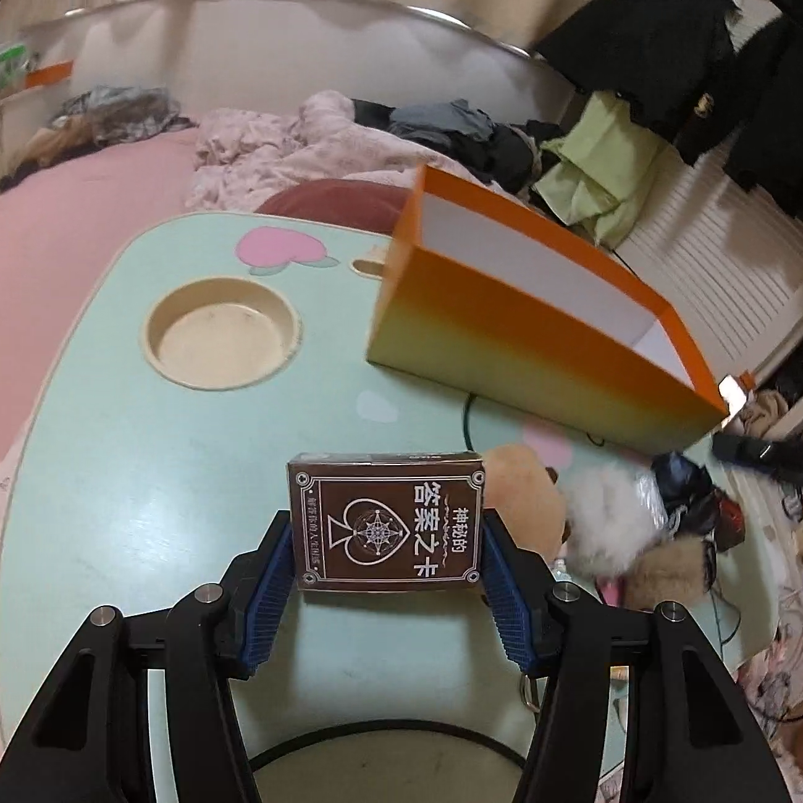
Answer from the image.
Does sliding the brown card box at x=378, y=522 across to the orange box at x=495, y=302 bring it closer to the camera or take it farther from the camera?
farther
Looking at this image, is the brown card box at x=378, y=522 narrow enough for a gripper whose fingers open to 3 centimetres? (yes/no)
no
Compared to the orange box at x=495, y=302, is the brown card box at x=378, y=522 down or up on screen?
down
